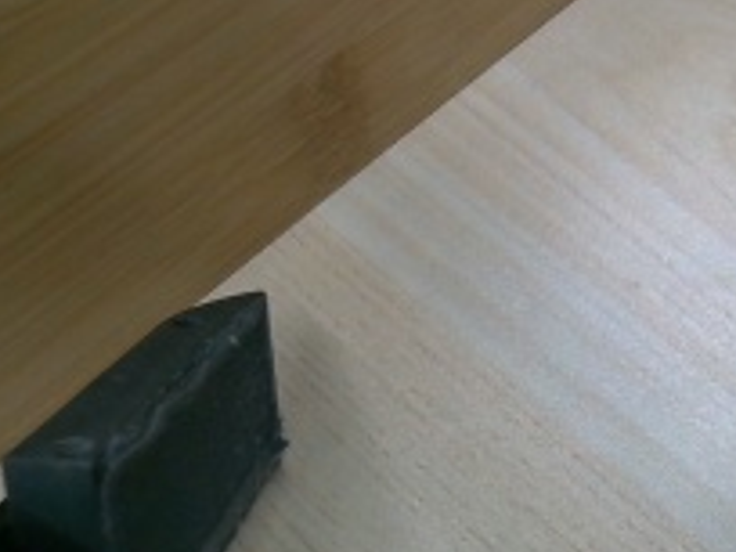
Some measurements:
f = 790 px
Looking through the camera, the spot at 665,304 is about 10.6 centimeters away.
The range from the camera to the spot at 326,283 is 11.7 centimeters.
Between the spot at 665,304 and the spot at 66,66, the distance is 7.8 centimeters.
From where the picture was taken, the spot at 629,413 is about 9.9 centimeters away.
The depth offset of the spot at 395,272 relative to the spot at 268,30 is 2.0 centimeters.
Subtracting the depth of the spot at 66,66 from that of the spot at 348,102 gives 3.1 centimeters.
The distance of the spot at 629,413 from the spot at 326,283 is about 4.7 centimeters.
